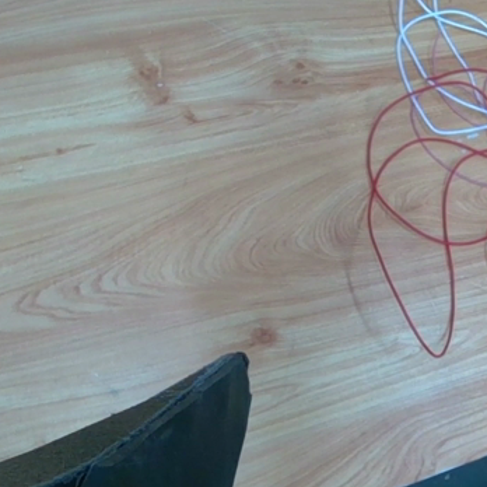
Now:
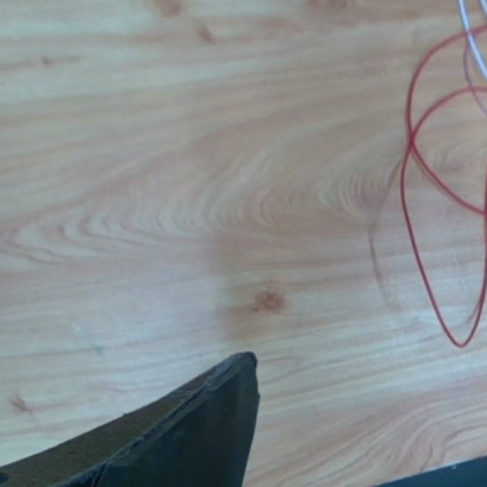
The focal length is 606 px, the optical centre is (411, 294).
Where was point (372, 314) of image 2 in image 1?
[356, 339]
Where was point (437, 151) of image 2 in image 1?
[397, 194]
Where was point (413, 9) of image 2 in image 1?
[363, 81]
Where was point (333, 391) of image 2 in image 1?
[328, 412]
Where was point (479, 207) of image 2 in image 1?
[439, 238]
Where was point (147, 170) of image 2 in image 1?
[149, 232]
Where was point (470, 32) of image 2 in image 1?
[413, 95]
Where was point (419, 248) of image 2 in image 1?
[391, 277]
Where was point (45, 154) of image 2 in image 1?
[61, 226]
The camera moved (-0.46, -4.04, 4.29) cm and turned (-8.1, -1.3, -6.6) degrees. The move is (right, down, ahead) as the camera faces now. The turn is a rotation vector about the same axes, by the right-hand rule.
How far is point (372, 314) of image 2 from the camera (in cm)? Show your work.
In image 1: (356, 339)
Lens distortion: small
Corrected for the turn = (356, 339) rotated by (8.1, 1.3, 6.6) degrees = (370, 248)
Shift in y = 248 - 314 = -66 px
Pixels from centre = 248 - 294 = -46 px
Depth = (focal length * move down - pixels from centre * move ahead) / shift = (606 * (-4.04) - (-46) * 4.29) / (-66) = (-2448.24 - (-197.34)) / (-66) = -2250.9 / (-66) = 34.1 cm
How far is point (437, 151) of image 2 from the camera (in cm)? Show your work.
In image 1: (397, 194)
Lens distortion: small
Corrected for the turn = (397, 194) rotated by (8.1, 1.3, 6.6) degrees = (428, 103)
Shift in y = 103 - 151 = -48 px
Pixels from centre = 103 - 294 = -191 px
Depth = (focal length * move down - pixels from centre * move ahead) / shift = (606 * (-4.04) - (-191) * 4.29) / (-48) = (-2448.24 - (-819.39)) / (-48) = -1628.85 / (-48) = 33.9 cm
